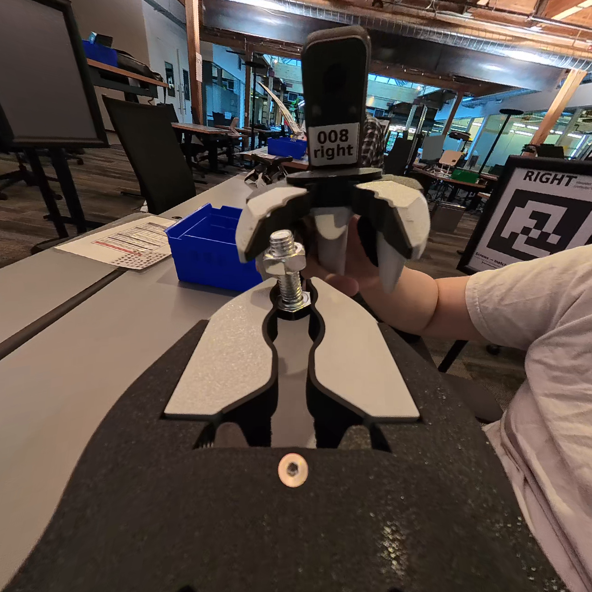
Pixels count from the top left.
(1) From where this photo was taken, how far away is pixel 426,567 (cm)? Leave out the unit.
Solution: 4
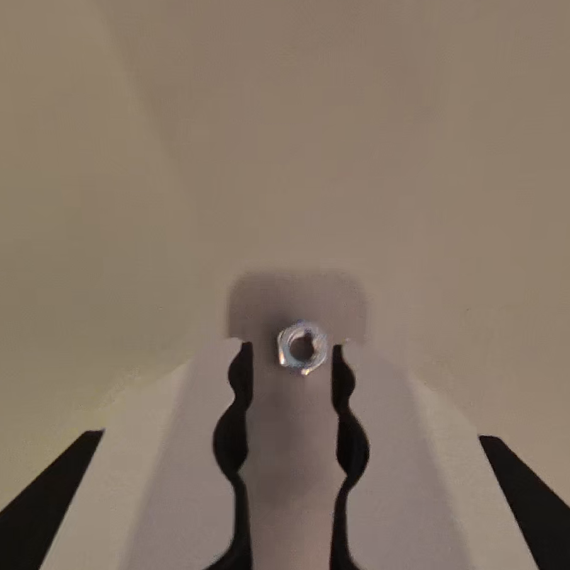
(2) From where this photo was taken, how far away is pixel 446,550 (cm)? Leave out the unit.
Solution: 7
